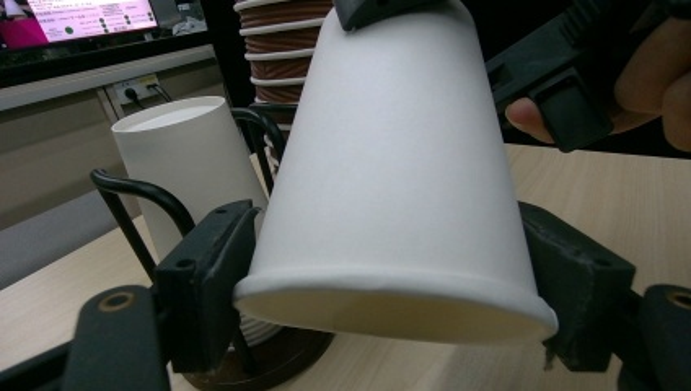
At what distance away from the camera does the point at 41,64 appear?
0.792 m

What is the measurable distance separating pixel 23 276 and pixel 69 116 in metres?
0.781

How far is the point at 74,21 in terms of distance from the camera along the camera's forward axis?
1483 mm

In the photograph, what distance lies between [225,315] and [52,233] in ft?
7.488

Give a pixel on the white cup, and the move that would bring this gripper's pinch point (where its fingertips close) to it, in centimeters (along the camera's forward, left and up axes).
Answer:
(391,163), offset (-4.8, 0.2, 1.2)

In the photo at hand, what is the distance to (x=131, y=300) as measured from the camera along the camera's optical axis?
0.063 m

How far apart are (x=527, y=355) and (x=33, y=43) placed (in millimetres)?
1955

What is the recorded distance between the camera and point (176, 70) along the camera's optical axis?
4.968 ft

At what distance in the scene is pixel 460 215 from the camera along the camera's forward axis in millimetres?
61

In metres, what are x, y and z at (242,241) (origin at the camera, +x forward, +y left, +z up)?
(0.081, 0.023, -0.011)

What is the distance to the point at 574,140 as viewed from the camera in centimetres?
12.8

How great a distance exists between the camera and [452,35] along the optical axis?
3.44 inches

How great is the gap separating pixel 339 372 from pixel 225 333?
144mm

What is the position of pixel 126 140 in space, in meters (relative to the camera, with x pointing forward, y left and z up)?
(0.154, 0.095, 0.024)

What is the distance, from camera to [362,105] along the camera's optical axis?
73 millimetres

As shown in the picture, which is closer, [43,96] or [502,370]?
[502,370]

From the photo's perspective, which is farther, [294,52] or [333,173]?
[294,52]

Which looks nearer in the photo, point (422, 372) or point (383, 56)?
point (383, 56)
